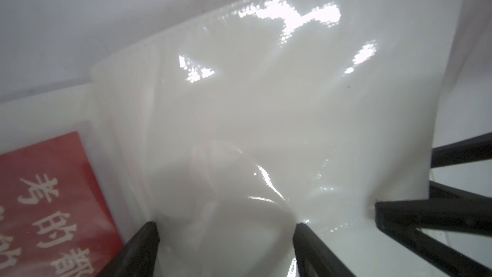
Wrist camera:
Left or right: which way must the jaws travel to line up with the red card?
=> left
What is the depth value of the red card?
=> 85 millimeters
